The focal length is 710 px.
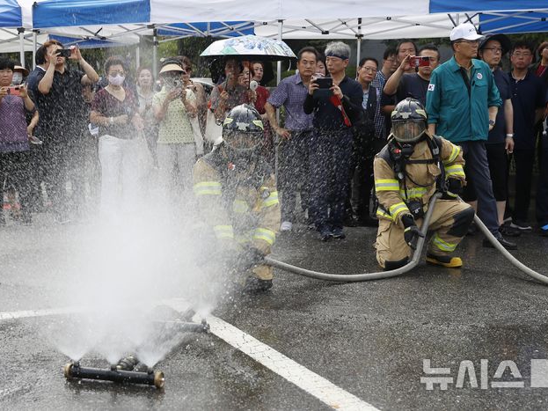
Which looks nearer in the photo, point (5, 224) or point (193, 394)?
point (193, 394)

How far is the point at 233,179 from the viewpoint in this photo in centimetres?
528

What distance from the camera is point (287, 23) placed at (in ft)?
43.1

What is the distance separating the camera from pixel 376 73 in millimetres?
8744

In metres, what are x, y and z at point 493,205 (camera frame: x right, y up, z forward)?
(2.19, 0.00, 7.13)

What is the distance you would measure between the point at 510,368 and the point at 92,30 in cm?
1156

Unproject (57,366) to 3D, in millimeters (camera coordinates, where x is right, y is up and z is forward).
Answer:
(-1165, -867, 3779)

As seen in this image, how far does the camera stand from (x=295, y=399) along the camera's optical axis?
3380mm

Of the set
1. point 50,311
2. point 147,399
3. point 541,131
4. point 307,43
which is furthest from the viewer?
point 307,43

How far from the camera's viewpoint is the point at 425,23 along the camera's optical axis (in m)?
12.5

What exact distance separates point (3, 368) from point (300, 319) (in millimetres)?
1874

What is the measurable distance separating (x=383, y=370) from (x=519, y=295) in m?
2.11

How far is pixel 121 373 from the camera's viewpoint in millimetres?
3483

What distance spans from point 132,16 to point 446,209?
5.28 meters

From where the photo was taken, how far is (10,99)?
850cm

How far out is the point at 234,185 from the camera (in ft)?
17.3

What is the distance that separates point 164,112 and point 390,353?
5.03 m

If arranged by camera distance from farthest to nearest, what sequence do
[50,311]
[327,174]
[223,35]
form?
[223,35], [327,174], [50,311]

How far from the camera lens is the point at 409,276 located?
6018 millimetres

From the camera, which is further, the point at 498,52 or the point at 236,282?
the point at 498,52

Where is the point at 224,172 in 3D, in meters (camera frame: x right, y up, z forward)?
(-0.37, 0.25, 5.26)

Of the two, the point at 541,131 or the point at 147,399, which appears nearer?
the point at 147,399

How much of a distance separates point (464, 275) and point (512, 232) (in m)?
2.25
